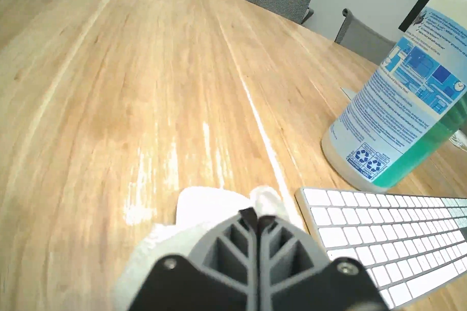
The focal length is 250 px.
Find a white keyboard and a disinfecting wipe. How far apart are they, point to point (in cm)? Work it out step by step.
White keyboard: pixel (414, 243), depth ~ 24.2 cm
Disinfecting wipe: pixel (459, 50), depth ~ 17.9 cm
Gap in the image plane ~ 18.1 cm
Depth gap = 24.2 - 17.9 = 6.3 cm
Straight-line distance = sqrt(gap in the image plane**2 + depth gap**2) = sqrt(18.1**2 + 6.3**2) = 19.2 cm
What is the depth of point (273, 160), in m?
0.24
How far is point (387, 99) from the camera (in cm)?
23.0
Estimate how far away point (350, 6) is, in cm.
192.9
